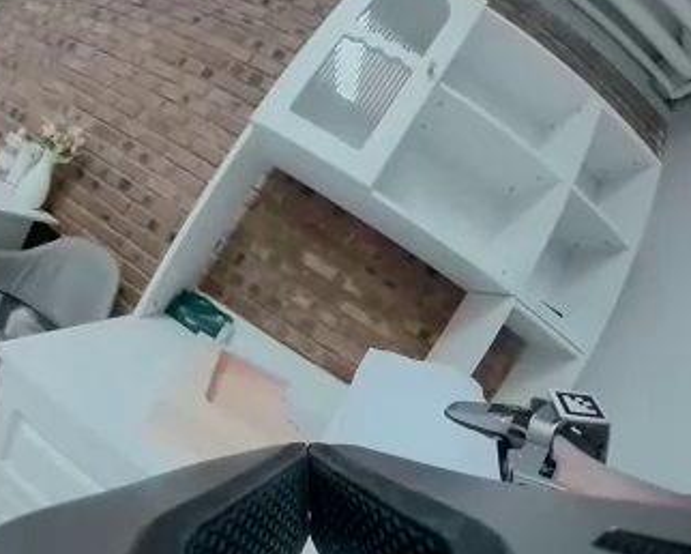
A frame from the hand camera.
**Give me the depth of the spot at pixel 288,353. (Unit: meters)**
0.901 meters

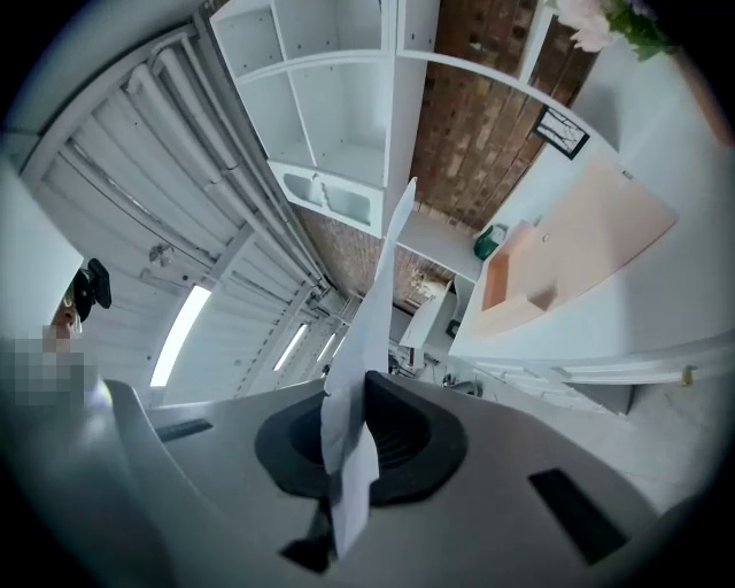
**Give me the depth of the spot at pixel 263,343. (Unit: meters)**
3.131 meters

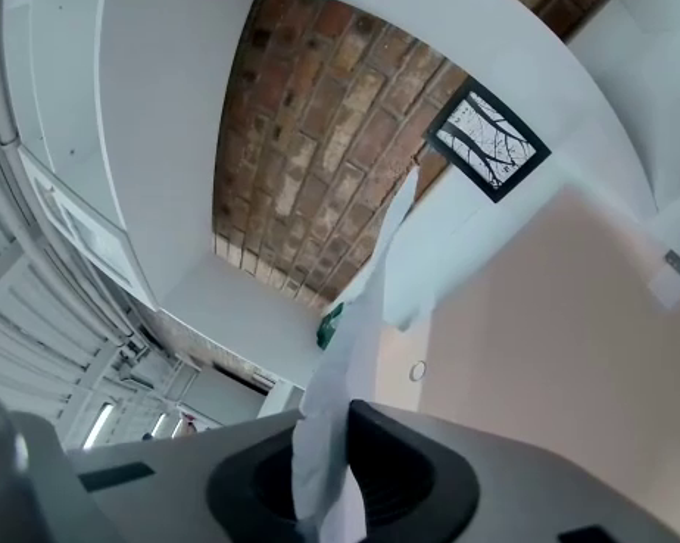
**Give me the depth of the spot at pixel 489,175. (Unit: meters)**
0.285 meters

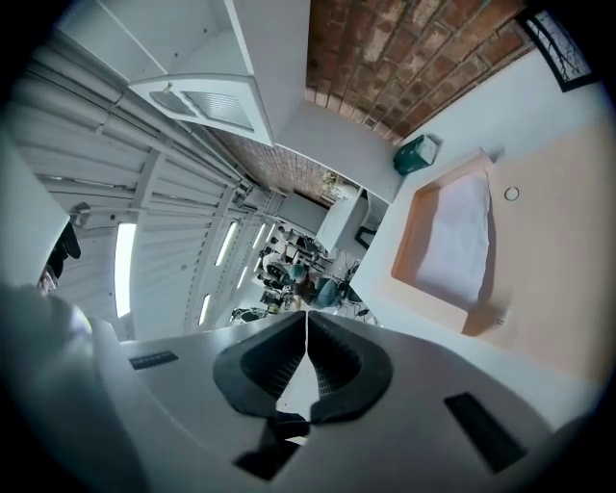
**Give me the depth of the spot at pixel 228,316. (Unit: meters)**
4.118 meters

